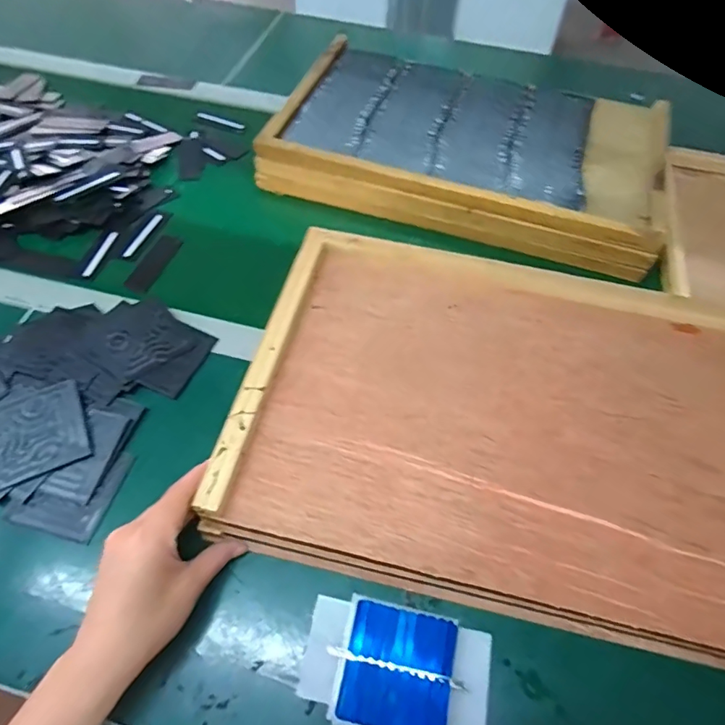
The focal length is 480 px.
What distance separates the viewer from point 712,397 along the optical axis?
42.2 cm

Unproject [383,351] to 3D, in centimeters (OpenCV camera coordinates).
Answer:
(1.9, -1.0, 44.8)

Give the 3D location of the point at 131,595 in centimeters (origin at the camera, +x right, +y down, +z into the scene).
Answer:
(-14.7, 14.8, 30.8)

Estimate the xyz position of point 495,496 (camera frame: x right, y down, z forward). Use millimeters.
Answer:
(104, 105, 378)

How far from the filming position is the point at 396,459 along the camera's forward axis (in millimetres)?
392

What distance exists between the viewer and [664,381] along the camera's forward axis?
17.17 inches

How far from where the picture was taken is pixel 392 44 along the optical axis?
102.7 centimetres

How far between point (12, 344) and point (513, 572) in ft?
1.657

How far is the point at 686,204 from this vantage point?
66.3 centimetres

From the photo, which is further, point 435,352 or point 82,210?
point 82,210

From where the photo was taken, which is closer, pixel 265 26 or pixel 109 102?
pixel 109 102

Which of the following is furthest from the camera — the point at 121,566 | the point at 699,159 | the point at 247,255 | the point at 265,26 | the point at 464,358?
the point at 265,26

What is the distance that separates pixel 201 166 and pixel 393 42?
0.614 m

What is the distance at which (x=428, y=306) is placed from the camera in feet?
1.561

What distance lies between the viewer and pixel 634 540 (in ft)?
1.181

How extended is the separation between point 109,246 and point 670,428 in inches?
24.32

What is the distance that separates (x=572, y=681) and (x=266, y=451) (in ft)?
0.922

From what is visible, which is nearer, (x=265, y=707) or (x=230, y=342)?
(x=265, y=707)

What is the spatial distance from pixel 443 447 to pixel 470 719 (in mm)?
188

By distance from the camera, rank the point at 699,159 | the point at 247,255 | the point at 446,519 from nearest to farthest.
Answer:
the point at 446,519, the point at 247,255, the point at 699,159

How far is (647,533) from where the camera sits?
363 millimetres

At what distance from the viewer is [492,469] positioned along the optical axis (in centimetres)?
38.9

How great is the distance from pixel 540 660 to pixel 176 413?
0.364 meters
